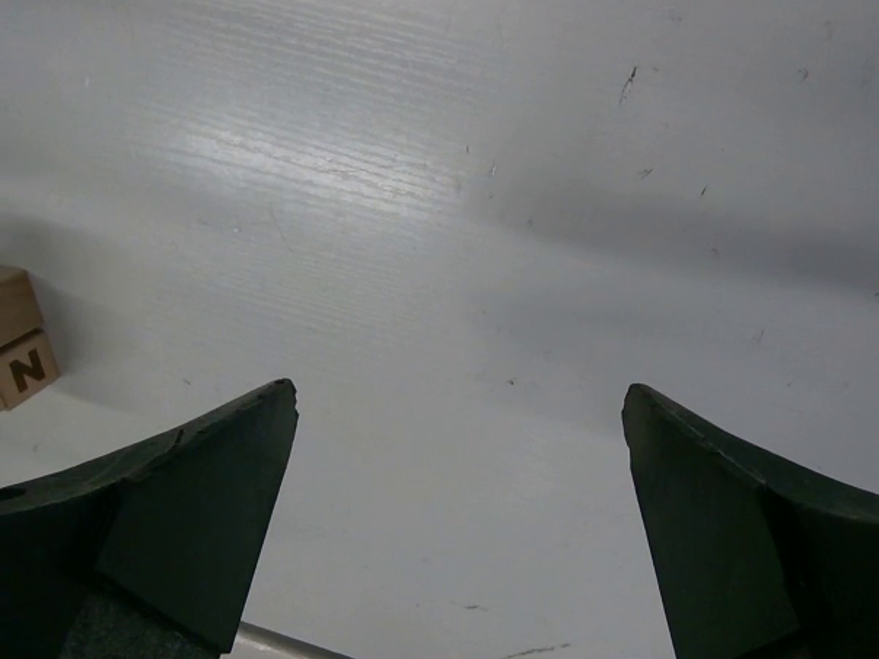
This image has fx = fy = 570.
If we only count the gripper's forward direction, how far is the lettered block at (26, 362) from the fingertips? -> About 8.1 cm.
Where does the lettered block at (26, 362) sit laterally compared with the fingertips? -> It comes to 21.8 cm to the left.
